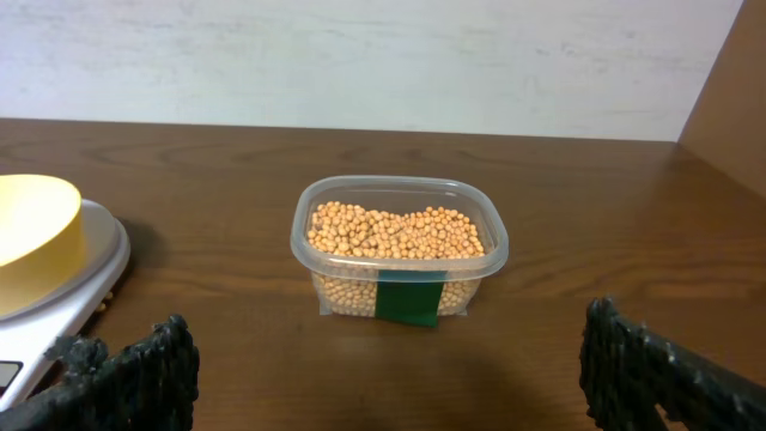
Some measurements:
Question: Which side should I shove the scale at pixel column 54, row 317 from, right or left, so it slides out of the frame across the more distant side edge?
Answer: Left

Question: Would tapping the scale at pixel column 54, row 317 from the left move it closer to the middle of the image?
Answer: Yes

